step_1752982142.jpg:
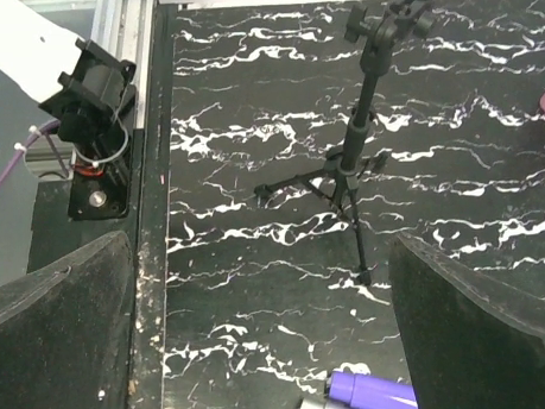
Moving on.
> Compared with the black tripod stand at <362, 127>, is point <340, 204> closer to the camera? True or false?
False
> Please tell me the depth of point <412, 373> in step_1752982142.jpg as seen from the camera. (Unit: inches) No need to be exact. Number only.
5
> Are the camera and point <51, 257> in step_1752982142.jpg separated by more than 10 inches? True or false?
True
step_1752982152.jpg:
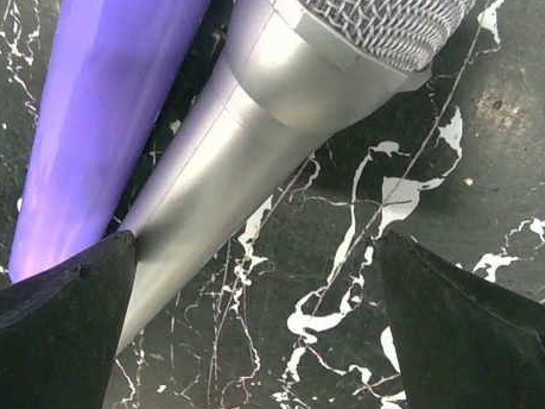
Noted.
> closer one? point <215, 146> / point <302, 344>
point <215, 146>
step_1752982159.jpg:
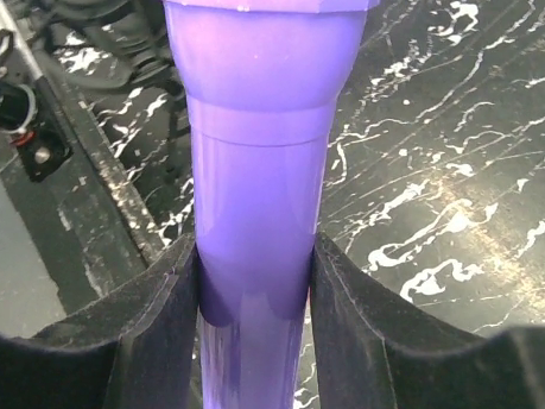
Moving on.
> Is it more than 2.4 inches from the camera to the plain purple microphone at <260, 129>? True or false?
True
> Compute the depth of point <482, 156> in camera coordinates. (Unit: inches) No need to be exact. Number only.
16
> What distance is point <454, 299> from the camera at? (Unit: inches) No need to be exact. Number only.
16
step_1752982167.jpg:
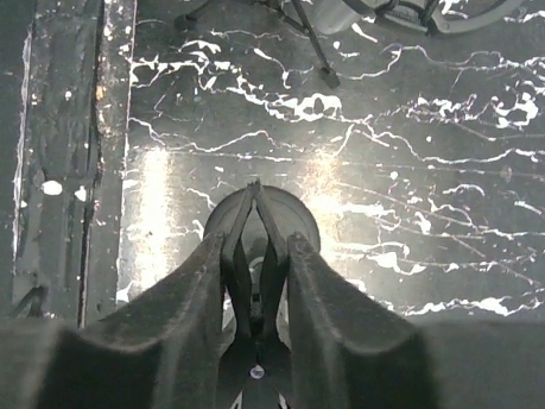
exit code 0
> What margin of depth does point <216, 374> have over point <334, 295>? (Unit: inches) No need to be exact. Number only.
1
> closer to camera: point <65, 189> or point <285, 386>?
point <285, 386>
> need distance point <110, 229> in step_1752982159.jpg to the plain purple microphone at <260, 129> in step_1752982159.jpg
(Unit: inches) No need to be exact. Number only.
19
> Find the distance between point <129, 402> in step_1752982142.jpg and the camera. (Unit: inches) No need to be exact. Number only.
18
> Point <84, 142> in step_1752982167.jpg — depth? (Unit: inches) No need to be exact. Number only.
17
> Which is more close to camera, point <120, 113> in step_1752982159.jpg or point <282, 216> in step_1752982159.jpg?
point <282, 216> in step_1752982159.jpg
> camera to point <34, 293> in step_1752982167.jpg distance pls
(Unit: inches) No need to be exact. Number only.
17
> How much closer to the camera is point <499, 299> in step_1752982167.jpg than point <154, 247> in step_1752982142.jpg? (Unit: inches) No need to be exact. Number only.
3
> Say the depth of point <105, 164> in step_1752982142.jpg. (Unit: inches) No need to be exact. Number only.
22
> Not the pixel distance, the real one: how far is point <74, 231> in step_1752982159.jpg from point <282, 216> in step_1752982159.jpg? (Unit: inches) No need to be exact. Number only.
20
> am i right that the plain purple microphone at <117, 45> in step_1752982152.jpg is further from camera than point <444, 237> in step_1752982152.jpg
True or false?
False
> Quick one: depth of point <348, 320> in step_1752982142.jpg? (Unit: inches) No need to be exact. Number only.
19
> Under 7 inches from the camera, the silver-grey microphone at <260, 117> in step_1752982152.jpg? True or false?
True
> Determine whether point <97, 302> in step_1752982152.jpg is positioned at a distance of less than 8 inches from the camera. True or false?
True
